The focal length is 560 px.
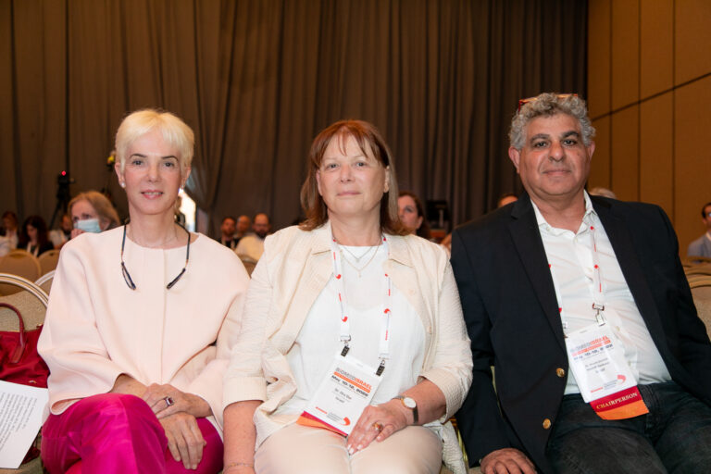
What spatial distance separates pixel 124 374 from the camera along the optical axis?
72.2 inches

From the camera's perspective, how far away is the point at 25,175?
9.73 metres

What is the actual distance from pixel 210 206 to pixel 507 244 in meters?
8.57

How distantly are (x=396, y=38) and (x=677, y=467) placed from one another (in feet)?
32.0

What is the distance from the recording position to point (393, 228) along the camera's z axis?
2119 millimetres

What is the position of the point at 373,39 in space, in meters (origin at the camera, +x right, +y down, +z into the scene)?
(0.33, -3.65, 10.38)

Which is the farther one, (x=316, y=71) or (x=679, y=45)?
(x=316, y=71)

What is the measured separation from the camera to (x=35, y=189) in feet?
32.0

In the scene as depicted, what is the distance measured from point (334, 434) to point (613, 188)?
31.6 ft

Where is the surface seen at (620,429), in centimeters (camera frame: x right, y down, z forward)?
(82, 60, 175)

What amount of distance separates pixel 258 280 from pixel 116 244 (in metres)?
0.58

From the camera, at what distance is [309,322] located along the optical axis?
1.83m

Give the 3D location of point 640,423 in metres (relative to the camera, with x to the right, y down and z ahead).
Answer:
(0.92, 0.60, 1.81)

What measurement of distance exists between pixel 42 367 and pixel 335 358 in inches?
42.2

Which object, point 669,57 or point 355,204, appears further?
point 669,57

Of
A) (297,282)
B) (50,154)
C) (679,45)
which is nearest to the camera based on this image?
(297,282)

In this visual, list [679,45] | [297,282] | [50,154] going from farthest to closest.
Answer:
[50,154] > [679,45] > [297,282]

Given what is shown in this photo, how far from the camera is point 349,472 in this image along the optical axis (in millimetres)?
1521

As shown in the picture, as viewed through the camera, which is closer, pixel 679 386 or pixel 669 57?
pixel 679 386

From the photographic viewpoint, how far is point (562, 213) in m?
2.16

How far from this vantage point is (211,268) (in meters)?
2.10

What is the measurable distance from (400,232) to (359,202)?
25cm

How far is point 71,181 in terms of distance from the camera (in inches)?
348
